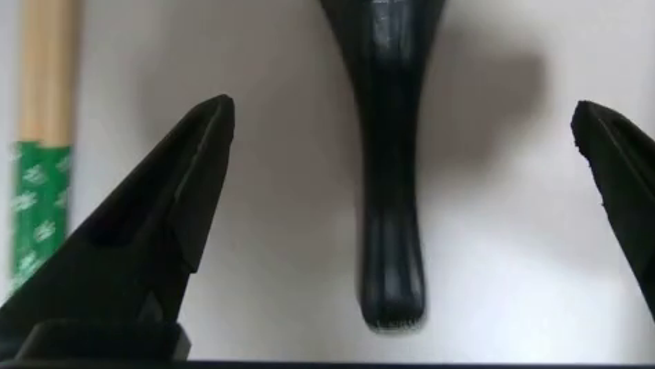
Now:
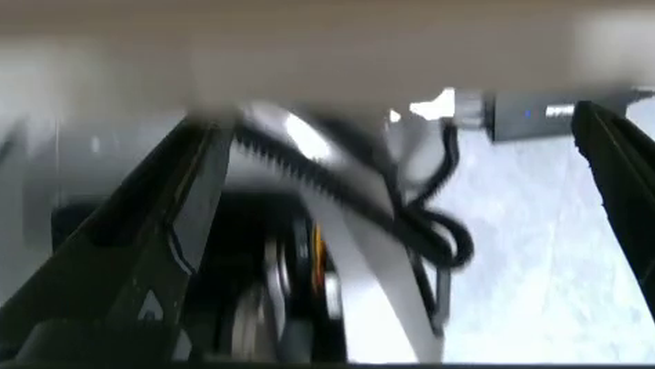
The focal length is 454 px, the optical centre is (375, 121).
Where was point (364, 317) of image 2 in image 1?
out of view
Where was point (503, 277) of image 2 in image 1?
out of view
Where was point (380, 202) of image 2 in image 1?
out of view
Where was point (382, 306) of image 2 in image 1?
out of view
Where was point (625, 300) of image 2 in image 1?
out of view
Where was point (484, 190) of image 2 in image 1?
out of view
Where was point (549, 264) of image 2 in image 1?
out of view
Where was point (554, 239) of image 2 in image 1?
out of view
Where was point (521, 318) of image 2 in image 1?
out of view
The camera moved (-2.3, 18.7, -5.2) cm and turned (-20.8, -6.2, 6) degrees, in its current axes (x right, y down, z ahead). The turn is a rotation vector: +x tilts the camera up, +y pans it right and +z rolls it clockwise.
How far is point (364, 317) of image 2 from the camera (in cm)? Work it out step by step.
Match in image 1: out of view, so can't triangulate
Depth by eye ≈ 52.1 cm
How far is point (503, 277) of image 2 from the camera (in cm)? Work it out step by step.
Match in image 1: out of view, so can't triangulate
Depth by eye ≈ 77.9 cm
